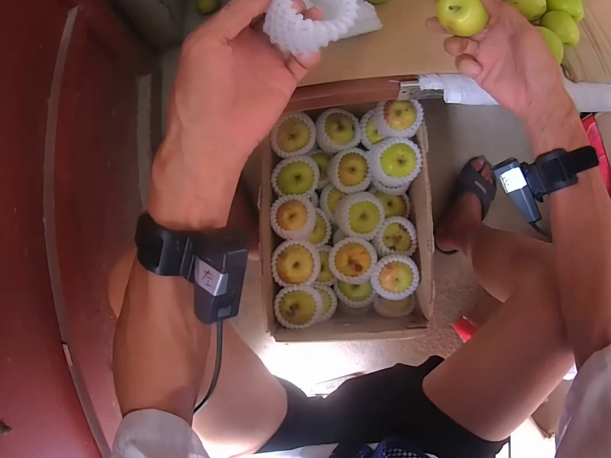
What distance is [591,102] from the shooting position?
14.76 inches

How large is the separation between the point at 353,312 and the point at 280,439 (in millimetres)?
321

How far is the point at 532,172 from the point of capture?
29.6 cm

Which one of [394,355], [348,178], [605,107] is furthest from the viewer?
[394,355]

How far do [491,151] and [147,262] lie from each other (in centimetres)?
83.6

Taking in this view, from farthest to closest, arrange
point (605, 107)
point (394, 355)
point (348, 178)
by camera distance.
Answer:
point (394, 355) > point (348, 178) > point (605, 107)

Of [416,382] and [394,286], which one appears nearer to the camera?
[416,382]

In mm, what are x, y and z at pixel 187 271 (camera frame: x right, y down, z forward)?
(-83, 28, 238)

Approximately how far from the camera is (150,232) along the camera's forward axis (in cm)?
23.2

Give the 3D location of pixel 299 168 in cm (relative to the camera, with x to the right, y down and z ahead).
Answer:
(-1.2, -10.3, 60.3)

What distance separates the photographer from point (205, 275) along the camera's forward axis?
0.726 ft

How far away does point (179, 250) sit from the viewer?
0.773 feet

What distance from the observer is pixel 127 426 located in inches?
9.43

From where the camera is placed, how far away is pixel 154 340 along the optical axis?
249 mm

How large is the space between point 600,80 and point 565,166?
1.013ft

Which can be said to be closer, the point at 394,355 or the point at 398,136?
the point at 398,136

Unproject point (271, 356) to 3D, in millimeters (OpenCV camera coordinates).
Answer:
(-83, 288, 777)

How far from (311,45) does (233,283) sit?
0.16 m

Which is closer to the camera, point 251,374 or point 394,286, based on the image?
point 251,374

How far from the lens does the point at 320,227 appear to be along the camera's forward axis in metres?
0.64

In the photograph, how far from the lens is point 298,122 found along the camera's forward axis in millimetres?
591

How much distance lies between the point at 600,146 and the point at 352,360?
2.758ft

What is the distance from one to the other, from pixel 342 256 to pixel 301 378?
34.4cm
